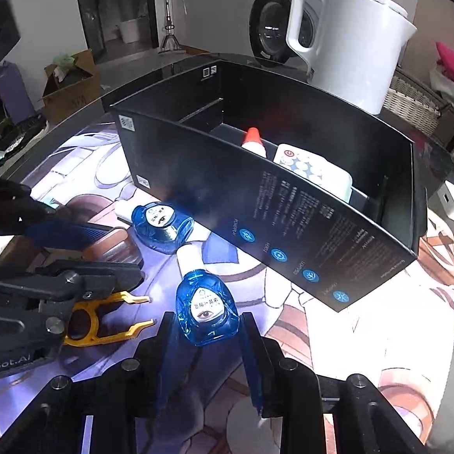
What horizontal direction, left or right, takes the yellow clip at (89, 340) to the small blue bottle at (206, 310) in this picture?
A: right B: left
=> A
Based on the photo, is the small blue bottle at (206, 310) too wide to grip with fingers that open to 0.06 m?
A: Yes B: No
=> B
